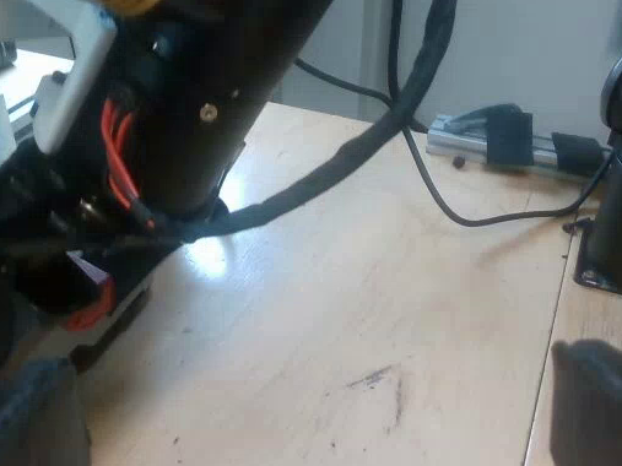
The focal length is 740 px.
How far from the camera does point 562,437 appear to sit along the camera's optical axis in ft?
0.38

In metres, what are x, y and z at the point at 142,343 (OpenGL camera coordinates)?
(-0.104, -0.069, -0.460)

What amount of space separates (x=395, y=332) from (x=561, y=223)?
0.19 metres

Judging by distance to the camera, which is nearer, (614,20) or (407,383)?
(407,383)

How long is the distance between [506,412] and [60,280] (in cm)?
25.7

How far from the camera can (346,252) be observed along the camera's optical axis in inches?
21.34

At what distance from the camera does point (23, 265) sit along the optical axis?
0.28 m

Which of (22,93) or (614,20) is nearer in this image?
(22,93)

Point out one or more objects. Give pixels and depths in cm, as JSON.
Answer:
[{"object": "white wall", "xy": [529, 5], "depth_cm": 138.5}, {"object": "grey power strip", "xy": [503, 140], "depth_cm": 62.8}]

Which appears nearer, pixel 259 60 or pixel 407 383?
pixel 259 60

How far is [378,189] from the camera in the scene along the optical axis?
24.07 inches

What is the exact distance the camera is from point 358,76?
4.663 feet

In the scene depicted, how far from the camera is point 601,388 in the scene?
0.10 meters

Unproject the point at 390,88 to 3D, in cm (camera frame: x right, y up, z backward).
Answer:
(16.4, 29.7, -153.6)

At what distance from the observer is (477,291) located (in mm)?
509

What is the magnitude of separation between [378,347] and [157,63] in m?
0.27

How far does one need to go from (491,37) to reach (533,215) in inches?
37.27

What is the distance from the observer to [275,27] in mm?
232
